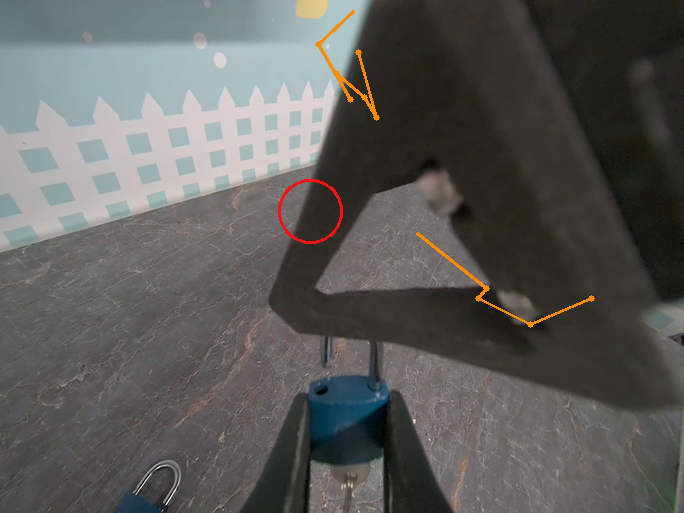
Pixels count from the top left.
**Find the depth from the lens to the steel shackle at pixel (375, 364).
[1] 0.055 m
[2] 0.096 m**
2

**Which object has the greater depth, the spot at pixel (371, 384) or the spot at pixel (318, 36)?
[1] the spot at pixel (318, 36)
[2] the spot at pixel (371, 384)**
1

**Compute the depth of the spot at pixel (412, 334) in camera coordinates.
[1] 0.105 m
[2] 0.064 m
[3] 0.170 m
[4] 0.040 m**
2

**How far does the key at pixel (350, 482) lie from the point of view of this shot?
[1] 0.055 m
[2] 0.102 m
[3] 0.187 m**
2

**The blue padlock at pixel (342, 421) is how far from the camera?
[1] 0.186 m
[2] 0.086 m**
2

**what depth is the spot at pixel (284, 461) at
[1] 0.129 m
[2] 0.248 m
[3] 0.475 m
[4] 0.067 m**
4

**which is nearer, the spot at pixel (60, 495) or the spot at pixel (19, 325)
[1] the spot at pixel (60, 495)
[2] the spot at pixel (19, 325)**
1

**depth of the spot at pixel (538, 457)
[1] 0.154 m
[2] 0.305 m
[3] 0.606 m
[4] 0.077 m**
2

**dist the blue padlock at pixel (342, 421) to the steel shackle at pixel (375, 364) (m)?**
0.019 m.

